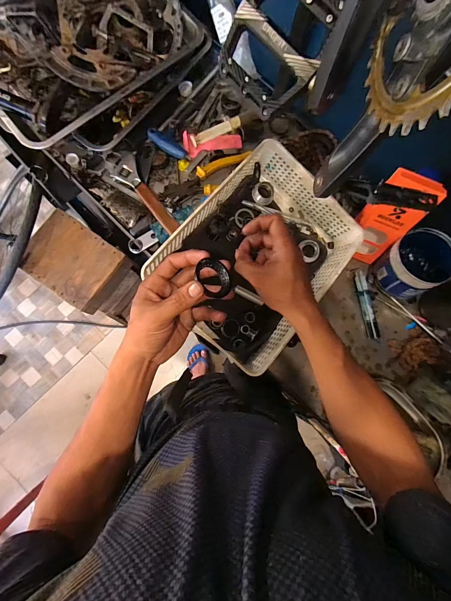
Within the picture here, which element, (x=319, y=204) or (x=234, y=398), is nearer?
(x=234, y=398)

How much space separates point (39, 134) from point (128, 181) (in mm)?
170

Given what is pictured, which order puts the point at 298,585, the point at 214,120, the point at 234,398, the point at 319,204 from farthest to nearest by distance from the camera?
the point at 214,120 → the point at 319,204 → the point at 234,398 → the point at 298,585

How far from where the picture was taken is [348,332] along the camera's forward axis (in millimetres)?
568

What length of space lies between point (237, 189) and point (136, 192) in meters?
0.195

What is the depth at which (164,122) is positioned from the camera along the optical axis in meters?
0.574

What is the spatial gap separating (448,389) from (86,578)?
23.41 inches

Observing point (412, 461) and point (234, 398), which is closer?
point (412, 461)

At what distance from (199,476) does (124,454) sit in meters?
0.140

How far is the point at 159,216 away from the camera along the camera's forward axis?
1.725 ft

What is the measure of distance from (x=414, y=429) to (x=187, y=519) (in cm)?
51.1

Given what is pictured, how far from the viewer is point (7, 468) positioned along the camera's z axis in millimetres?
1190

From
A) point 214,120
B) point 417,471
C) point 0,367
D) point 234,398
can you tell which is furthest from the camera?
point 0,367

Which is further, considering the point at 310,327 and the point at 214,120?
the point at 214,120

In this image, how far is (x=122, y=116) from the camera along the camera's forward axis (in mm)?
548

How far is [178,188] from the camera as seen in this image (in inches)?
21.68

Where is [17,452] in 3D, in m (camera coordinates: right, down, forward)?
(-0.899, 0.656, 1.217)

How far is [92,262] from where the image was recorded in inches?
38.75

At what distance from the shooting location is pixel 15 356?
1.306m

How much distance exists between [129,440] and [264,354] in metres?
0.237

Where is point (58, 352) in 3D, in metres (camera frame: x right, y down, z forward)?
(-0.774, 0.240, 1.307)

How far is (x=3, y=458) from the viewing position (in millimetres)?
1196

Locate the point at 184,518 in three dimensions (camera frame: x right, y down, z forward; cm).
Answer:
(-3.2, 17.3, 22.4)
